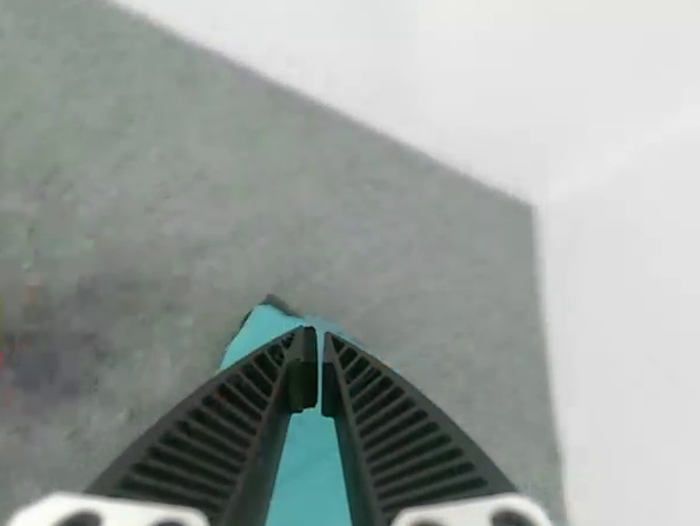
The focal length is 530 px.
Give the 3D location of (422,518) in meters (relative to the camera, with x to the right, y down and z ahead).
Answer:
(0.010, 0.036, 0.076)

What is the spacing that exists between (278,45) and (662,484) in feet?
1.717

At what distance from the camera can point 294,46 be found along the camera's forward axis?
50.6 cm

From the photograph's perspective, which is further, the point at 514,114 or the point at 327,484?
the point at 514,114

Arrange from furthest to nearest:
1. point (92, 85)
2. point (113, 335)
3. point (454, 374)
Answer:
point (454, 374)
point (92, 85)
point (113, 335)

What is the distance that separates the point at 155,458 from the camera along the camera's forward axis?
0.087 metres

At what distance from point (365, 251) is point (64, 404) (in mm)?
287

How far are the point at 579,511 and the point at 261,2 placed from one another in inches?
22.11

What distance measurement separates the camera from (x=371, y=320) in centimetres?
49.3

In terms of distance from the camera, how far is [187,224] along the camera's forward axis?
1.408 feet

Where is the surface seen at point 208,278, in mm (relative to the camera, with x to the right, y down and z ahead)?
(-112, 12, 421)

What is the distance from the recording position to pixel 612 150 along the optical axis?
1.903 ft

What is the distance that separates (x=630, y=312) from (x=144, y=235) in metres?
0.460

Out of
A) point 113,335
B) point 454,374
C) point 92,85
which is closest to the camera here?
point 113,335

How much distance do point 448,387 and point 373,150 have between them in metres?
0.265

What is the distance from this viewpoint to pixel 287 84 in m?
0.546

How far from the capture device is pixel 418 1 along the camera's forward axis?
1.488ft

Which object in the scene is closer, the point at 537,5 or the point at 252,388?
the point at 252,388

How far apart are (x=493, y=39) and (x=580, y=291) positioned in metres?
0.293

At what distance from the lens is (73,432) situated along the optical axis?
334mm

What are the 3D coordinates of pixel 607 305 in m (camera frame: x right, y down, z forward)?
(0.271, 0.044, 0.558)

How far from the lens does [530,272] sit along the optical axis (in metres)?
0.652

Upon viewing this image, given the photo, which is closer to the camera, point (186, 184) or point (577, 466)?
point (186, 184)
